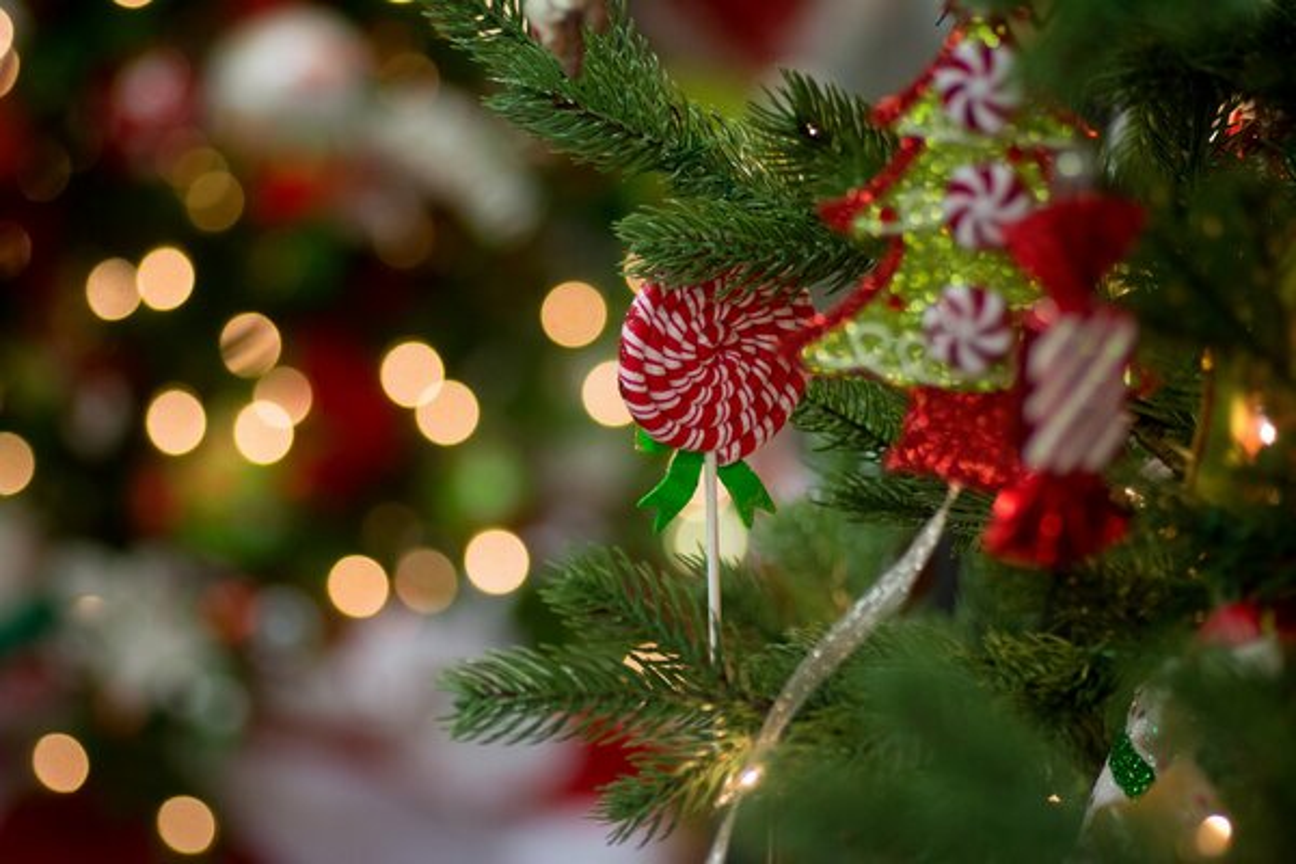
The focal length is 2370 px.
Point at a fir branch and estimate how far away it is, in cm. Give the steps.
Pixel: (575, 696)
Endpoints: (443, 687), (713, 698)
Size in pixels = sqrt((713 - 443)^2 + (698 - 687)^2) = 270 px
True size: about 9.1 cm
Distance = focal length * true size / size in pixels = 2370 * 9.1 / 270 = 79.9 cm
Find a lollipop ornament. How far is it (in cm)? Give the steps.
Pixel: (709, 398)
Endpoints: (713, 281), (713, 657)
Size in pixels = 657 - 281 = 376 px
True size: about 13.0 cm
Distance = focal length * true size / size in pixels = 2370 * 13.0 / 376 = 81.9 cm
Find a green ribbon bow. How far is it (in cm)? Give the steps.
Pixel: (690, 480)
Endpoints: (636, 448), (772, 500)
Size in pixels = sqrt((772 - 636)^2 + (500 - 448)^2) = 146 px
True size: about 5.2 cm
Distance = focal length * true size / size in pixels = 2370 * 5.2 / 146 = 84.4 cm
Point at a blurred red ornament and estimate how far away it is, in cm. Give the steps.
Pixel: (1055, 519)
Endpoints: (986, 532), (1124, 510)
Size in pixels = sqrt((1124 - 986)^2 + (532 - 510)^2) = 140 px
True size: about 4.0 cm
Distance = focal length * true size / size in pixels = 2370 * 4.0 / 140 = 67.7 cm
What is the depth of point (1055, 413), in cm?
67.3
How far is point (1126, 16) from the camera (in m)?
0.647
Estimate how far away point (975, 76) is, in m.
0.713
